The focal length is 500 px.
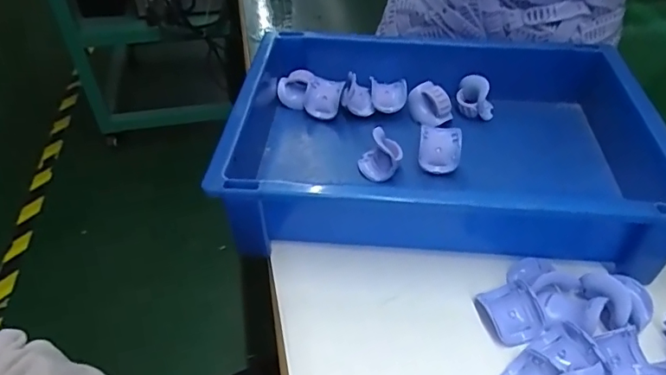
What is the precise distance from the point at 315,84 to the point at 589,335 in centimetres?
28.4

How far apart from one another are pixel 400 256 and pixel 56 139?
5.155 feet

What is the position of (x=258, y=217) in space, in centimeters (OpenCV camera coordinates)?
(-4.8, 1.9, 31.6)

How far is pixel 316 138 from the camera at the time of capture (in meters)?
0.429

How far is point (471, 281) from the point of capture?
1.085 ft

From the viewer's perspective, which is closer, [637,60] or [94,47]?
[637,60]

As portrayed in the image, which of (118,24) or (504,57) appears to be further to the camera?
(118,24)

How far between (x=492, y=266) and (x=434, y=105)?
0.150m

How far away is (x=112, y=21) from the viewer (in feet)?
4.511

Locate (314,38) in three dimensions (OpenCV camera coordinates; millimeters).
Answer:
(-16, -132, 441)

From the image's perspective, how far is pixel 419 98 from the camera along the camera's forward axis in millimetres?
425

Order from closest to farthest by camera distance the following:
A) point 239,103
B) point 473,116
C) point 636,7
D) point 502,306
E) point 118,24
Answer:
point 502,306
point 239,103
point 473,116
point 636,7
point 118,24

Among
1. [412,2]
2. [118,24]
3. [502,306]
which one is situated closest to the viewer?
[502,306]

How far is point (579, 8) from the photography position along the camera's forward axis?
42.8cm

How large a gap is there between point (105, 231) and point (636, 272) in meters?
1.361

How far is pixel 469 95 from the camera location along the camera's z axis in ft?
1.443

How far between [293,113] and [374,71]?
81 millimetres

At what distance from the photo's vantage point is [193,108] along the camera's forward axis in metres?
1.563

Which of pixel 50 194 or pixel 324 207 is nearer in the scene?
pixel 324 207

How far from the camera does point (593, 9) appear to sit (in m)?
0.433

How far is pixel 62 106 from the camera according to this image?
5.870 feet

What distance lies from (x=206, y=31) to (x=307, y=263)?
1.206 m

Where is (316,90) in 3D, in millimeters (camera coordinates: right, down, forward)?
(-15, -85, 436)
